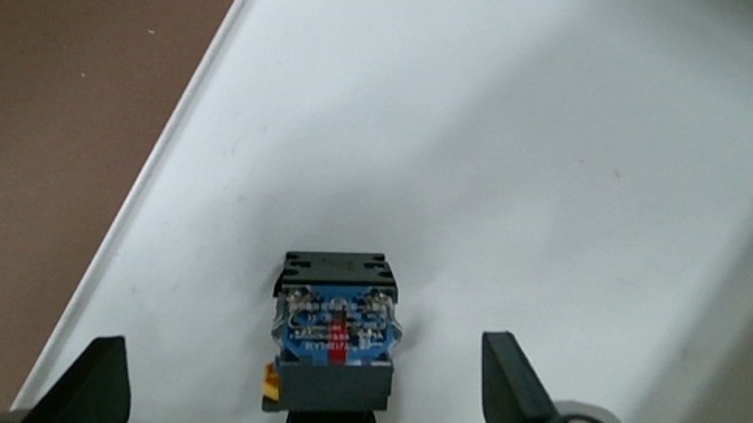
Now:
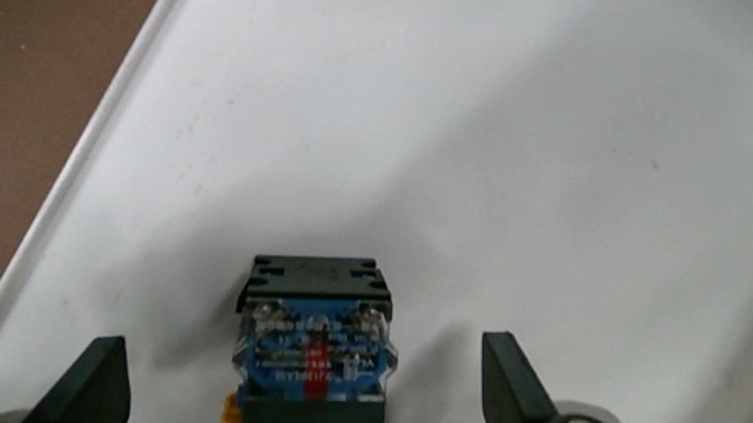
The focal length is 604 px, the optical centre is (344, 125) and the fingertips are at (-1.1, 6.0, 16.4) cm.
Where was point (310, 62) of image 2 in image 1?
[328, 94]
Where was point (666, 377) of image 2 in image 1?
[632, 351]
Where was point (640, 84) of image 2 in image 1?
[601, 105]
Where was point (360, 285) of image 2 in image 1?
[371, 274]
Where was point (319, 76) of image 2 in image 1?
[336, 105]
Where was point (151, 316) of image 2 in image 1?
[203, 300]
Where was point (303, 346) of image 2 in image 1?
[327, 322]
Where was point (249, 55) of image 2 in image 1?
[279, 89]
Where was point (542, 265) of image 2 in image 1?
[523, 255]
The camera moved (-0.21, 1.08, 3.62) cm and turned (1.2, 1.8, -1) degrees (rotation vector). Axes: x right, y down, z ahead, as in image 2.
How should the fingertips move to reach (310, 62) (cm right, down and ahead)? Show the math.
Same point in image 1: (328, 94)
Lens distortion: small
Corrected for the turn = (328, 94) rotated by (-1.2, -1.8, 1) degrees = (309, 106)
Parallax in y = 106 − 62 = 44 px
Pixels from centre = 106 − 125 = -19 px
Depth = (focal length × move down − pixels from centre × move ahead) / parallax = (604 × 1.08 − (-19) × 3.62) / 44 = (652.32 − (-68.78)) / 44 = 721.1 / 44 = 16.4 cm
Right of the camera = (x − centre x) × depth / focal length = (310 − 344) × 16.4 / 604 = -0.9 cm
Down from the camera = (y − centre y) × depth / focal length = (62 − 125) × 16.4 / 604 = -1.7 cm
From the fingertips = (right, down, depth) − fingertips = (-0.9, -1.7, 16.4) − (-1.1, 6.0, 16.4) = (0.2, -7.7, 0.0) cm
Would closing now pinch that exact spot? no
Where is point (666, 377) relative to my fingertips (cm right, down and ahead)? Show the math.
Same point in image 1: (632, 351)
Lens distortion: small
Corrected for the turn = (632, 351) rotated by (-1.2, -1.8, 1) degrees = (607, 367)
Parallax in x = 607 − 666 = -59 px
Pixels from centre = 607 − 344 = 263 px
Depth = (focal length × move right − pixels from centre × move ahead) / parallax = (604 × (-0.21) − 263 × 3.62) / (-59) = (-126.84 − 952.06) / (-59) = -1078.9 / (-59) = 18.3 cm
Right of the camera ≈ 9.9 cm
Down from the camera ≈ 7.7 cm
From the fingertips = (right, down, depth) − fingertips = (9.9, 7.7, 18.3) − (-1.1, 6.0, 16.4) = (11.0, 1.7, 1.9) cm
Would closing now pinch that exact spot? no
